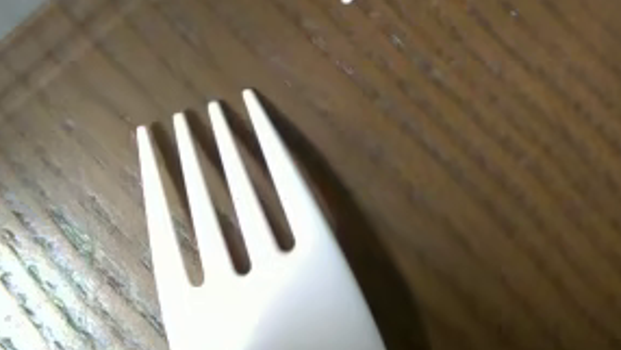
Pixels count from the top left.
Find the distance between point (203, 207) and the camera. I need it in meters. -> 0.100m.
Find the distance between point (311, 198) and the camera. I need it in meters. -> 0.098m.
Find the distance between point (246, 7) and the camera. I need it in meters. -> 0.100m.
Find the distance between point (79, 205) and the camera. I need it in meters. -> 0.102m.
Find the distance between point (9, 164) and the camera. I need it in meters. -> 0.103m.
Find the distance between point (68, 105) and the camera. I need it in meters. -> 0.102m.
